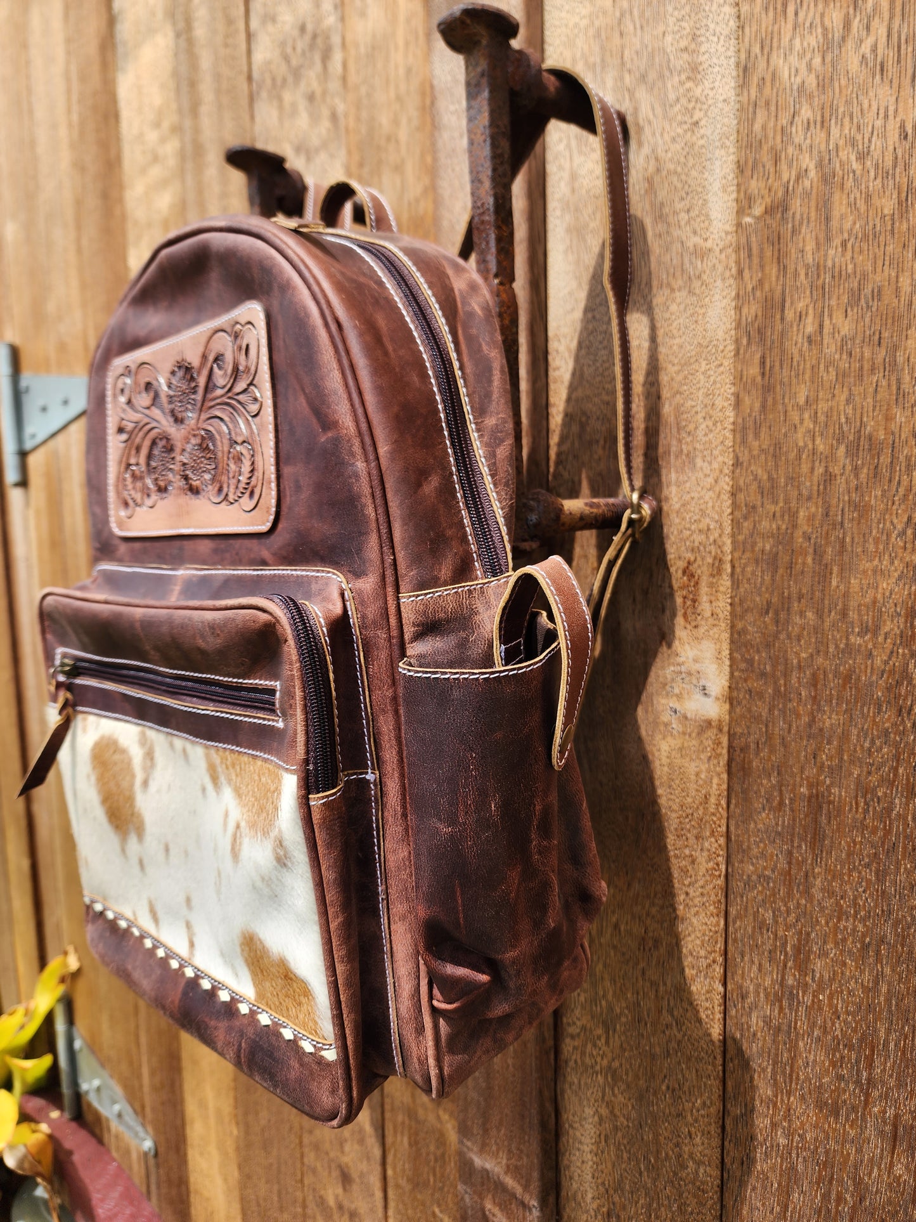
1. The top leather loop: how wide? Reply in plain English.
Best guess: 23 mm.
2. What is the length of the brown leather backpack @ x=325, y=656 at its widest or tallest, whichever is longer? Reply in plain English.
About 382 mm, I think.
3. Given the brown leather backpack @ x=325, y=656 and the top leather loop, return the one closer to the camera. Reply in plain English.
That's the brown leather backpack.
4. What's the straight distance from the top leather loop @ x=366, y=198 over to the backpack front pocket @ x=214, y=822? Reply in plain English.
About 311 mm, straight-line.
